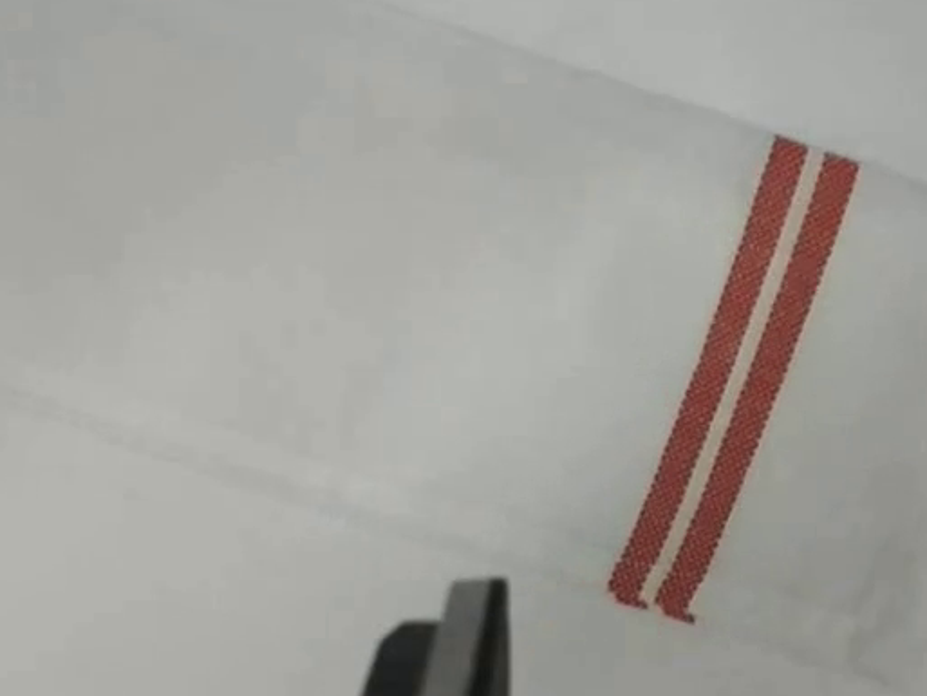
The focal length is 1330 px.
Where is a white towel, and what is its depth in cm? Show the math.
Location: (514, 310)
Edge pixels: (394, 519), (544, 62)
Size in pixels = √((544 - 394)² + (519 - 62)²) = 481 px
True size ≈ 13.8 cm
Depth = focal length · true size / size in pixels = 1330 · 13.8 / 481 = 38.2 cm
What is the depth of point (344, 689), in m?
0.405
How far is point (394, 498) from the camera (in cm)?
39.3
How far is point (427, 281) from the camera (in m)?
0.380
